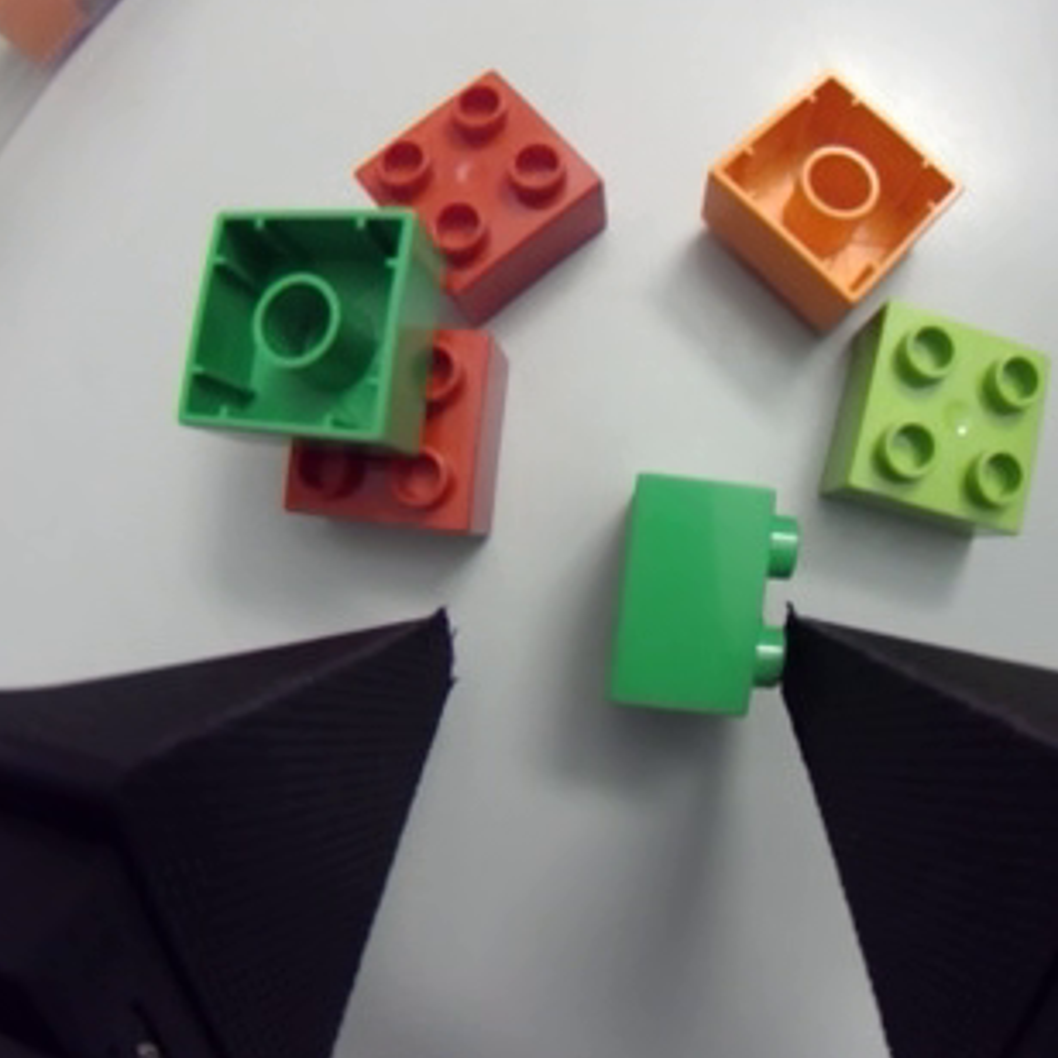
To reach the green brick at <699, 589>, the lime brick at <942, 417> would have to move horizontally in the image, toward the left.
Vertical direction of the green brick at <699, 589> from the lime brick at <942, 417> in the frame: down
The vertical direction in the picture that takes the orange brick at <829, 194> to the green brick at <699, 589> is down.
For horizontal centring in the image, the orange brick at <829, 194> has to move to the left.
